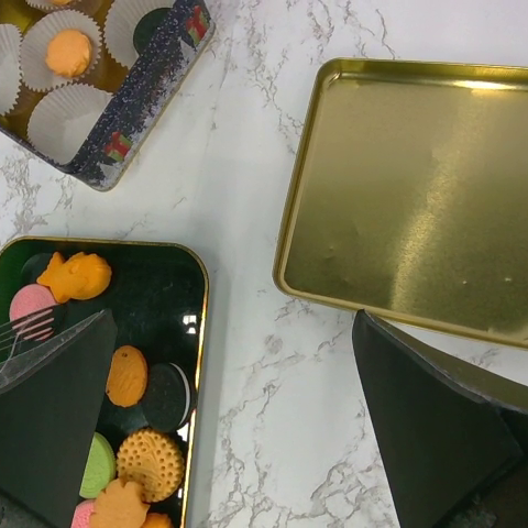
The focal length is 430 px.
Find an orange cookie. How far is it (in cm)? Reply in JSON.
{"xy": [68, 51], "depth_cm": 35.4}
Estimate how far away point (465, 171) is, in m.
0.28
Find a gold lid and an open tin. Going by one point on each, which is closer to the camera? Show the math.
Gold lid: pixel (437, 186), depth ≈ 28.4 cm
Open tin: pixel (124, 138), depth ≈ 32.3 cm
Depths: 28.4 < 32.3
Answer: gold lid
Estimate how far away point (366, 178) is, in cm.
29.6
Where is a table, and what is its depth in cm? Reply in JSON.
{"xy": [250, 132], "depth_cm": 32.7}
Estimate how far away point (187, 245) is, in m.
0.33
